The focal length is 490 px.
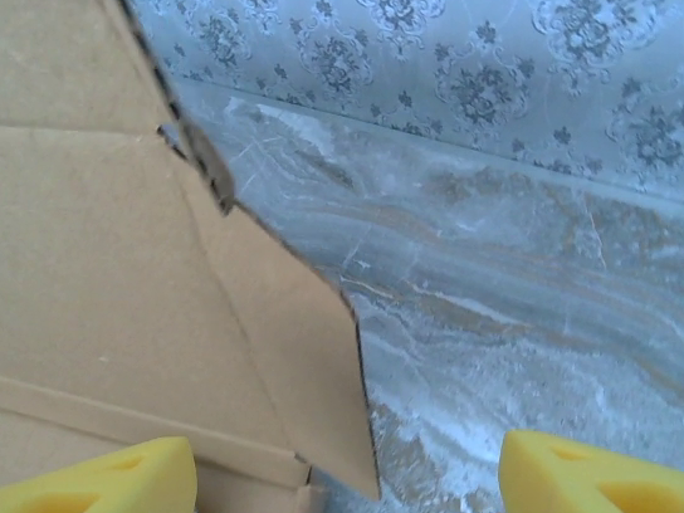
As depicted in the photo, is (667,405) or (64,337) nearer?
(64,337)

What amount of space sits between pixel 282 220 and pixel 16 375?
183 millimetres

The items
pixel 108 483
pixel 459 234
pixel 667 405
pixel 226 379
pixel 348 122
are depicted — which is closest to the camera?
pixel 108 483

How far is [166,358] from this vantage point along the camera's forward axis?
0.575 feet

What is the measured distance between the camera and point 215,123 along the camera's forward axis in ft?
1.380

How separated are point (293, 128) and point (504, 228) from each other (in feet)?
0.613

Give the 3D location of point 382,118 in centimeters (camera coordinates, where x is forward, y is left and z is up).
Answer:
(40.4, -3.3, 11.2)

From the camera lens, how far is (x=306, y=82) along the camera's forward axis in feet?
1.359

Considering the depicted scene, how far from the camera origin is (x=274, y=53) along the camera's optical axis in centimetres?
40.3

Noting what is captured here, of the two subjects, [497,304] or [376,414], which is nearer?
[376,414]

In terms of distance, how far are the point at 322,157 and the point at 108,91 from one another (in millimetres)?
288

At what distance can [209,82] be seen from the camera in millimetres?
479

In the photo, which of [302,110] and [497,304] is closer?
[497,304]

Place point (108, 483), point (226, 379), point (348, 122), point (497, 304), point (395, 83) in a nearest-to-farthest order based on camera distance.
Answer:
point (108, 483), point (226, 379), point (497, 304), point (395, 83), point (348, 122)

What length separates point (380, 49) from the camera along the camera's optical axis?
0.349 m

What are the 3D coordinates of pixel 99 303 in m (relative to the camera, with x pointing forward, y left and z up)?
(0.160, 0.079, -0.015)

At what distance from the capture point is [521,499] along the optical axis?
0.272 feet

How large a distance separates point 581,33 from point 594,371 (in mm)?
185

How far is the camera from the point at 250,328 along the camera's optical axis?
13.8 centimetres

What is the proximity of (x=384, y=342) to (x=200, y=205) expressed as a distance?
0.196 meters

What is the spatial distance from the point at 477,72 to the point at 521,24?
0.144 feet

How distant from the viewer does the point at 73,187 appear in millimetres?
118

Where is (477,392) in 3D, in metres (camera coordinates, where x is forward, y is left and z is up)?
(0.262, -0.073, -0.073)
